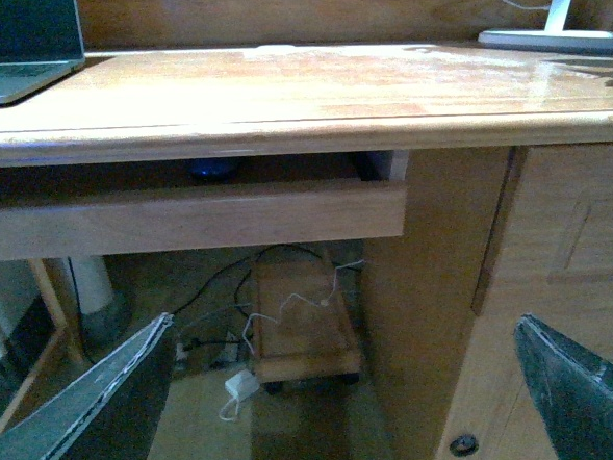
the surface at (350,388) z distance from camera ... 108.6 centimetres.
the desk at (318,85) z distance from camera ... 44.6 centimetres.
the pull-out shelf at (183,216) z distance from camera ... 34.6 centimetres.
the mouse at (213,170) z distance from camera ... 35.1 centimetres.
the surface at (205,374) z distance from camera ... 115.9 centimetres.
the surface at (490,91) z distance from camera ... 41.9 centimetres.
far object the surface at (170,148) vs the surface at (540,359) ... The surface at (170,148).
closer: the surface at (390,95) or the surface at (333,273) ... The surface at (390,95).
